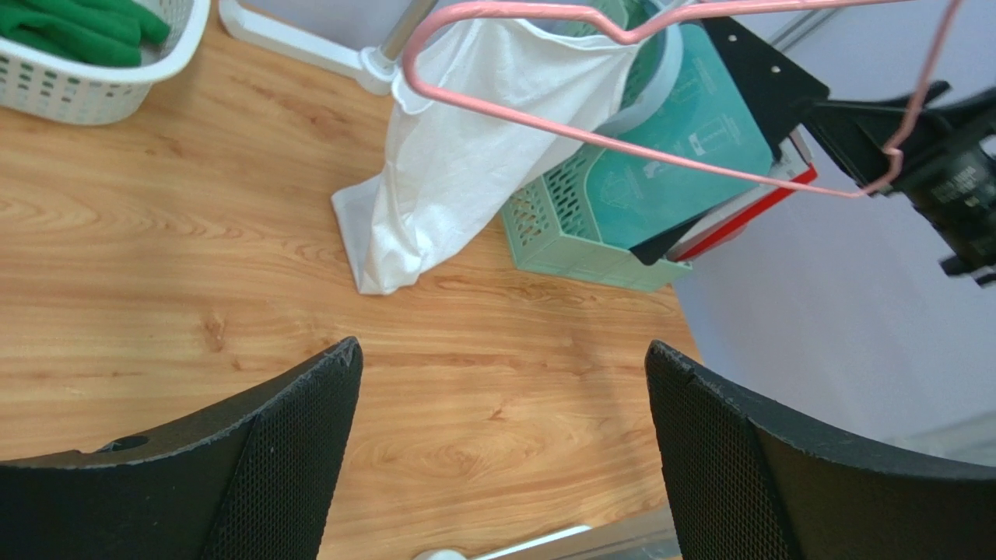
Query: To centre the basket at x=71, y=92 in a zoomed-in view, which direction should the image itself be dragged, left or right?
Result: Right.
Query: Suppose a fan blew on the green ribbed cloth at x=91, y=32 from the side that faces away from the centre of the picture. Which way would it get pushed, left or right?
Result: Right.
